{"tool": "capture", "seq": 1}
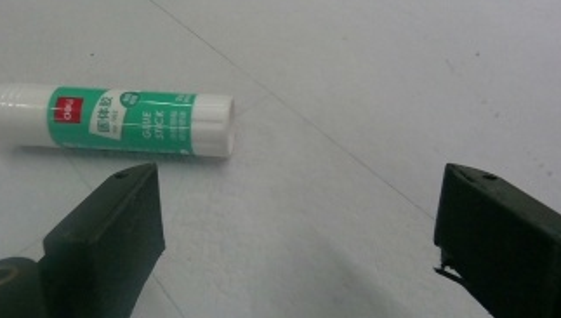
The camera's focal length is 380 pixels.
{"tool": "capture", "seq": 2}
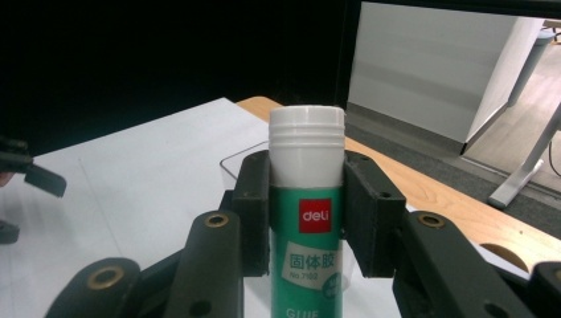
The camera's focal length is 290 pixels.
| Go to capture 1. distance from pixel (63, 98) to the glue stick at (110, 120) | 2.1 cm. |
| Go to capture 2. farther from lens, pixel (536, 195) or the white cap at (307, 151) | Pixel (536, 195). |
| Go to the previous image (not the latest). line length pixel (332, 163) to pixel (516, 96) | 10.7 cm. |
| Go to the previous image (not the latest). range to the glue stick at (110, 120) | 14.1 cm. |
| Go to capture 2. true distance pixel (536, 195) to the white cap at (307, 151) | 173.2 cm. |
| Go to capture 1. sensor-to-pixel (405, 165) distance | 16.5 cm. |
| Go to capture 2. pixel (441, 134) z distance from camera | 162.7 cm. |
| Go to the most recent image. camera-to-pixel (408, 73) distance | 161.1 cm. |
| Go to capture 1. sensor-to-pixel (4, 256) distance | 13.1 cm. |
